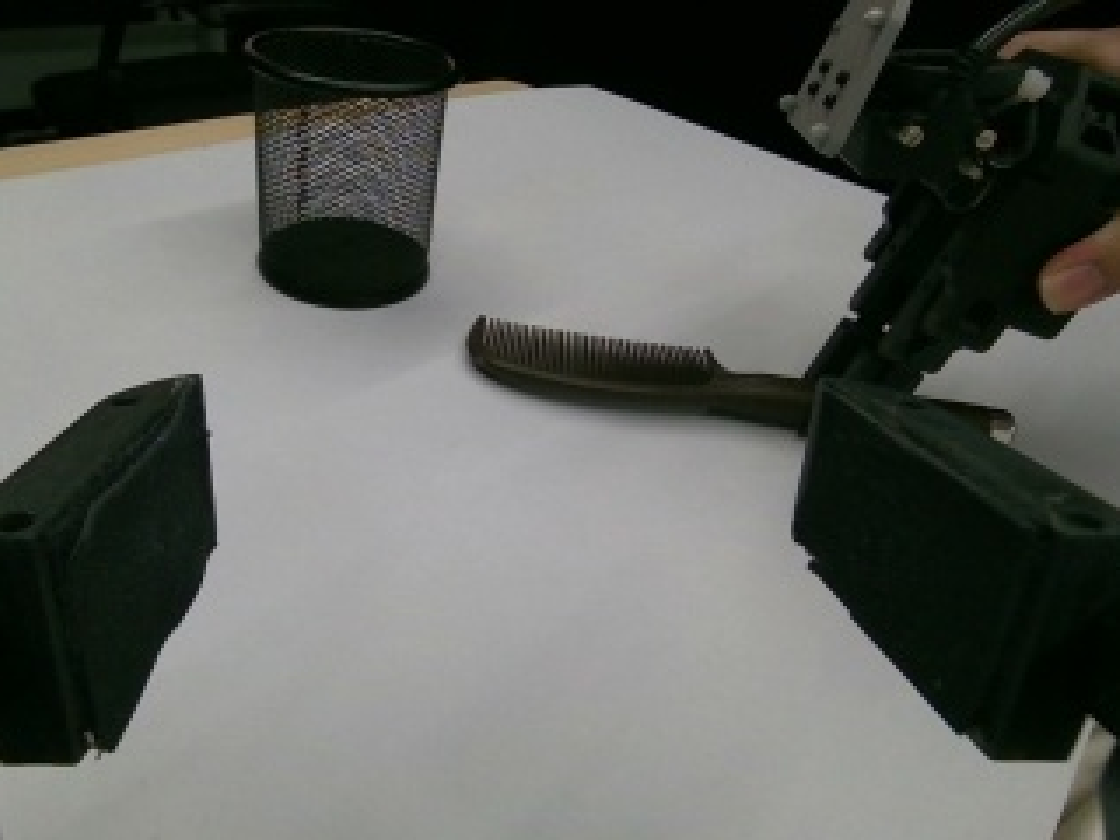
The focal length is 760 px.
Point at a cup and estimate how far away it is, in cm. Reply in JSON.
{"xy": [351, 85], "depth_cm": 28.2}
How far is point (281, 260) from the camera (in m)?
0.340
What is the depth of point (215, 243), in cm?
37.9
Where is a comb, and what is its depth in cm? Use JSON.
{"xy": [554, 362], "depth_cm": 31.6}
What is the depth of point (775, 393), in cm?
30.5
